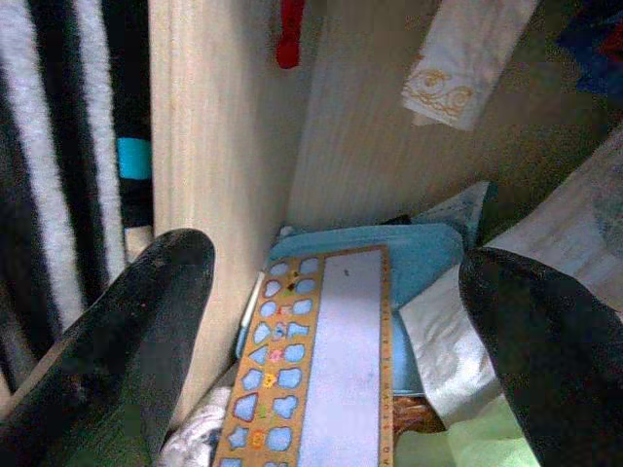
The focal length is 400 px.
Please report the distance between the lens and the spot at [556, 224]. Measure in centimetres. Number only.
42.6
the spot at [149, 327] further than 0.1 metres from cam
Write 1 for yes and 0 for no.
0
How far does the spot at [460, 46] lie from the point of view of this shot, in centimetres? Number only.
33.5
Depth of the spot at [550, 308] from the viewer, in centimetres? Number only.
6.9
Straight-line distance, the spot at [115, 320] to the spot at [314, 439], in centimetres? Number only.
42.8
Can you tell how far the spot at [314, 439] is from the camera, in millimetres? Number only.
434
